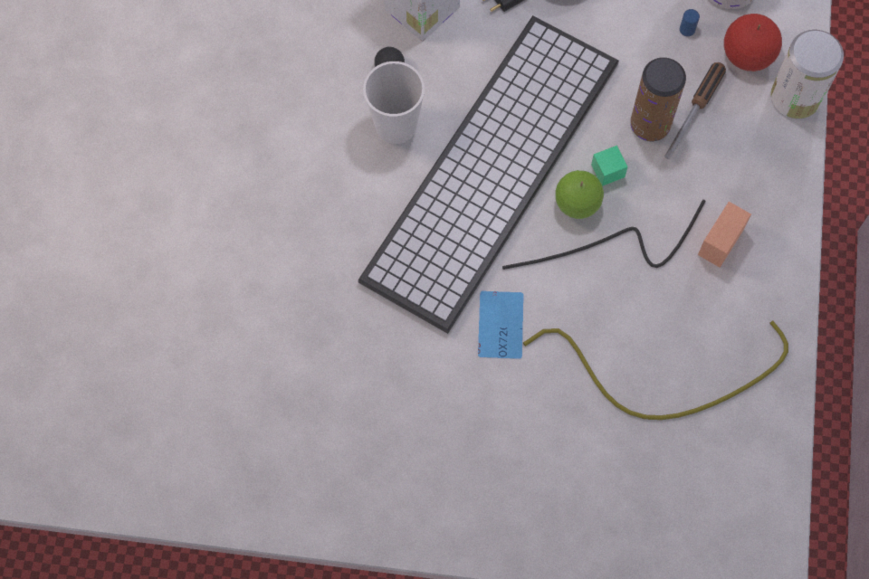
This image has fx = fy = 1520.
[request] Planning a pinch grasp: is the card at pixel 501,325 narrower than the 0.1 ft finger gap? Reply YES or NO.
[reply] NO
